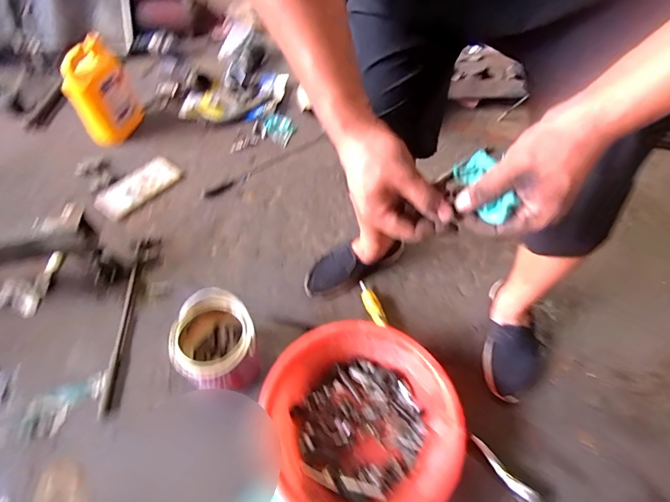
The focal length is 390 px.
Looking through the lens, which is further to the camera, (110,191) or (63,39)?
(63,39)

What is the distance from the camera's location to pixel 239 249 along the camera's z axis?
3.587ft

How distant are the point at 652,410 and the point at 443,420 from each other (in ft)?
1.513

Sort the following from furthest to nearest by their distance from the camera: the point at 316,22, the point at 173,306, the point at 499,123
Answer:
the point at 499,123, the point at 173,306, the point at 316,22

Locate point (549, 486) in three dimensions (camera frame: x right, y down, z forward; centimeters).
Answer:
(41.4, 45.5, 74.6)

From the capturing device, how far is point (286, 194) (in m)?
1.218

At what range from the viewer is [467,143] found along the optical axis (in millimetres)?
1363

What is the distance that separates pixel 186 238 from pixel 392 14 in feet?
2.756

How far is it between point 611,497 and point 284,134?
4.214 ft

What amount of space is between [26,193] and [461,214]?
1.322 metres

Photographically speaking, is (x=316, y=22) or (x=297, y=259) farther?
(x=297, y=259)

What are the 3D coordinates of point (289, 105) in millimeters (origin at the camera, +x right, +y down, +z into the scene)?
(-169, -537, 1428)

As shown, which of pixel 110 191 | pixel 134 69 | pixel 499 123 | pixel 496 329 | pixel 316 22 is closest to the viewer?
pixel 316 22

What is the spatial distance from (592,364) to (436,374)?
0.399 metres

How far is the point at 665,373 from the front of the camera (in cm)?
86.1

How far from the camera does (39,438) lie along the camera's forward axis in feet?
2.612

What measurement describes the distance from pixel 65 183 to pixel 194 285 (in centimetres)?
61.0

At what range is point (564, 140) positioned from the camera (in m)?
0.326

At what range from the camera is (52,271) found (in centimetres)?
101.8

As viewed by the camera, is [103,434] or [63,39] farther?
[63,39]

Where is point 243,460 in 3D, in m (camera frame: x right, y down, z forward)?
(-0.195, 0.446, 0.823)

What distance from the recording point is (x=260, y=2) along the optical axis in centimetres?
36.5

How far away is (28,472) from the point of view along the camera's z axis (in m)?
0.756
